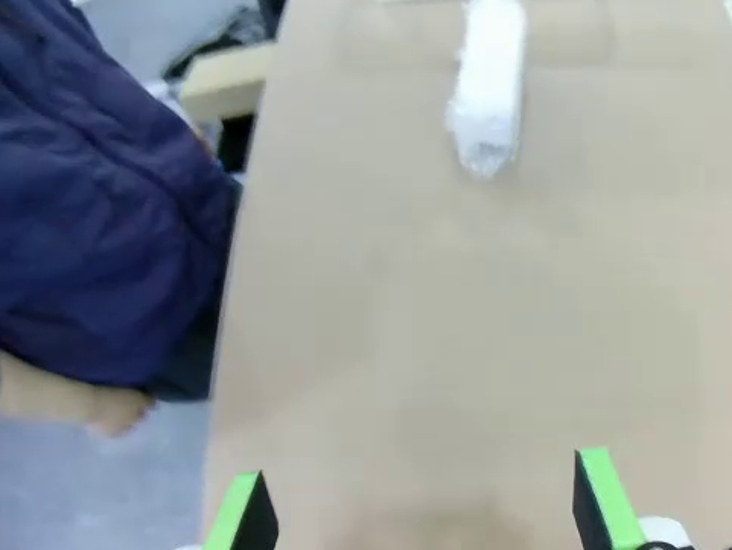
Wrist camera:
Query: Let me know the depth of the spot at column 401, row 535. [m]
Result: 0.426 m
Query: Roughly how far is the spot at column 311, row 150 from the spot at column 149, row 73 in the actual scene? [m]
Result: 1.865 m
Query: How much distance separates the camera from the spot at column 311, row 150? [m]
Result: 0.595 m
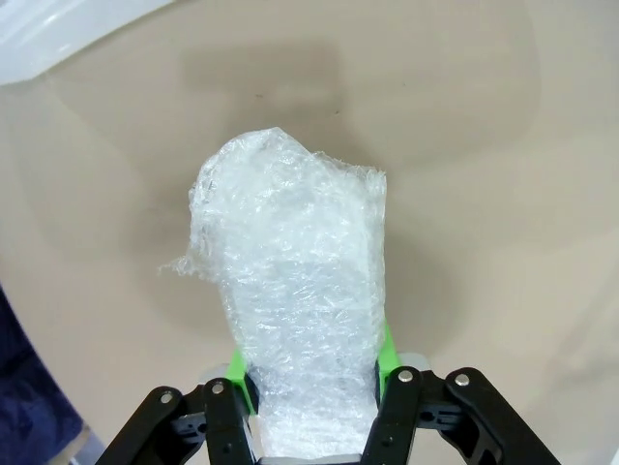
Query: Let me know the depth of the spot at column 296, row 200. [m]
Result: 0.107 m
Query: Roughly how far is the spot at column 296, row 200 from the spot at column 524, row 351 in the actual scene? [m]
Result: 0.223 m
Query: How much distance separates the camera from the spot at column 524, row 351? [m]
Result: 0.222 m
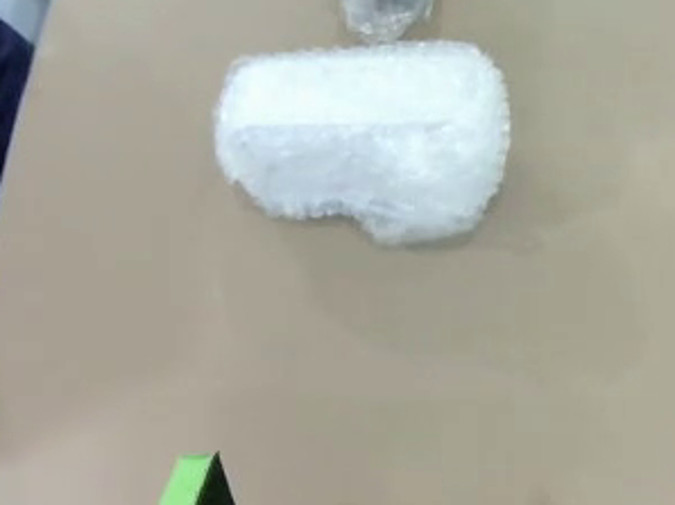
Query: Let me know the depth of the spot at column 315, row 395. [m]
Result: 0.450 m
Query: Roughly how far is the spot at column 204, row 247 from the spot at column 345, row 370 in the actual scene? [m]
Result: 0.115 m
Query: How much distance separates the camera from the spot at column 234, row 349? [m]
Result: 0.468 m
